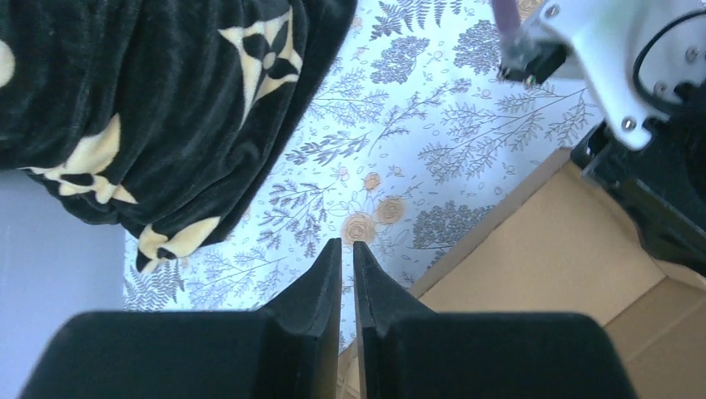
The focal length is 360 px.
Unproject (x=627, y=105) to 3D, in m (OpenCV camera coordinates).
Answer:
(0.111, -0.040, 0.144)

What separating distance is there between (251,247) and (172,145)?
0.145 m

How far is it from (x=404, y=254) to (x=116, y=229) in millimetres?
451

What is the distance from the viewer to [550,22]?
5.54 inches

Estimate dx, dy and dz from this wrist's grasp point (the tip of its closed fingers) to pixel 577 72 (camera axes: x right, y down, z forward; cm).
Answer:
(9.8, -7.5, 0.3)

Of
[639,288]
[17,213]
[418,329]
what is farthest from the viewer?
[17,213]

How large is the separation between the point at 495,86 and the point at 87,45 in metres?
0.385

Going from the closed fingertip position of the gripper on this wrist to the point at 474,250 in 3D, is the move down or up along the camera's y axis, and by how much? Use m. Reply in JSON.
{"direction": "down", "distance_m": 0.021}

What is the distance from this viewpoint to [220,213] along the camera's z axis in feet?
1.440

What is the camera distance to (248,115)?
432mm

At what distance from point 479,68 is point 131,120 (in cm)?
35.7

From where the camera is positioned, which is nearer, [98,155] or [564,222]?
[564,222]

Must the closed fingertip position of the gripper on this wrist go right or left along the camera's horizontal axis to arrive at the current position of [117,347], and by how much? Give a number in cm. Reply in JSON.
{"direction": "left", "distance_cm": 1.9}

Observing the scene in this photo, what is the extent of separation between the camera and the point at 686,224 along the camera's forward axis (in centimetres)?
14.0

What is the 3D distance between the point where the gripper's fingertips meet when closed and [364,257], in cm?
3.0

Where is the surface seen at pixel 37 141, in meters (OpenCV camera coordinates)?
(-0.309, -0.060, 0.345)

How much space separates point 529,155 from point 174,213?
0.401 metres

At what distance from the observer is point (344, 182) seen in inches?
15.80

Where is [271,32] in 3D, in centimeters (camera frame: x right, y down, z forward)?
(-9.8, -20.1, 41.8)

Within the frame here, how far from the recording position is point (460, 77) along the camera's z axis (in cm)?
37.0

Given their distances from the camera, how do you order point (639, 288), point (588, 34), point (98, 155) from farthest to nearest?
point (98, 155)
point (639, 288)
point (588, 34)

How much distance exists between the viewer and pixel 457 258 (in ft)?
1.031

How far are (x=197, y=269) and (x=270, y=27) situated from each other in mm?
315

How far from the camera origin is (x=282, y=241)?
418 millimetres

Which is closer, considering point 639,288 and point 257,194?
point 639,288

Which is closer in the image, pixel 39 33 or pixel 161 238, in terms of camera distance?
pixel 39 33

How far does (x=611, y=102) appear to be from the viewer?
0.475ft
